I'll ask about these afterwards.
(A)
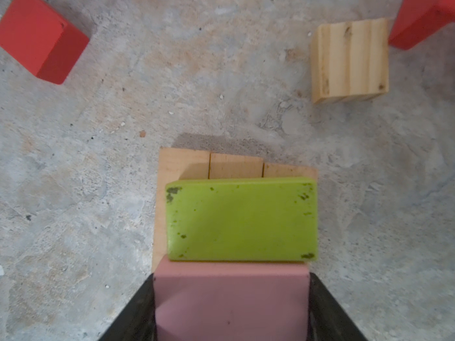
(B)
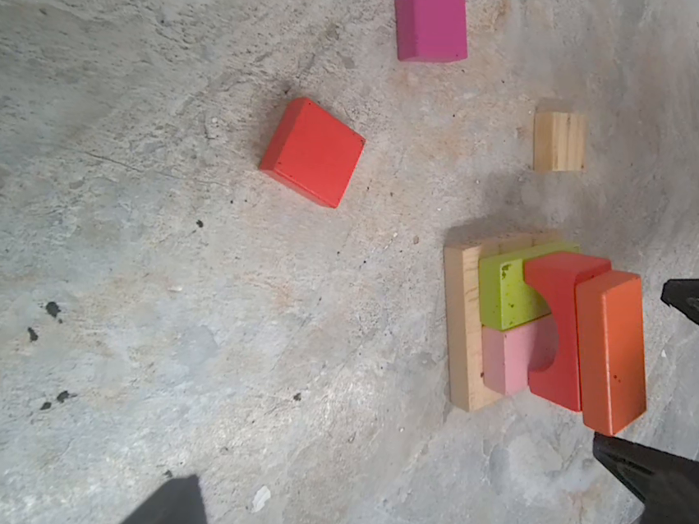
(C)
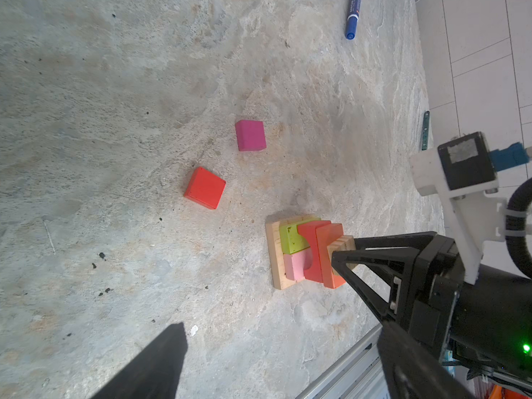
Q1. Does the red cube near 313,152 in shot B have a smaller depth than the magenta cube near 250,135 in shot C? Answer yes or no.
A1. yes

